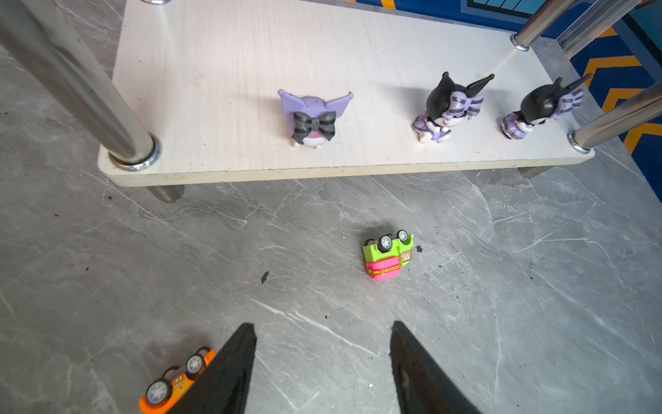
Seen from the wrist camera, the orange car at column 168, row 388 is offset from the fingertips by ninety-eight millimetres to the left.
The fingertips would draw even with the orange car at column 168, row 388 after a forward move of twenty-three millimetres.
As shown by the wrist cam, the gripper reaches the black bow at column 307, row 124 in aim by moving up.
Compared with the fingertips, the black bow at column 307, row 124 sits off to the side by nine millimetres to the left.
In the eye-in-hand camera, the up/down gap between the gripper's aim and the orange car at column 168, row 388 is seventy-nine millimetres down.
